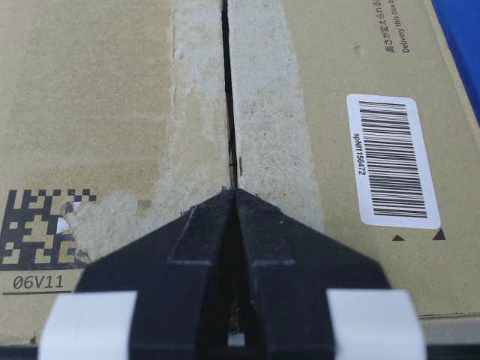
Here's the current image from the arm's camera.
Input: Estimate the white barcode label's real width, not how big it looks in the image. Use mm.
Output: 29 millimetres
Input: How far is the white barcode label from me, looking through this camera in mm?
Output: 187 millimetres
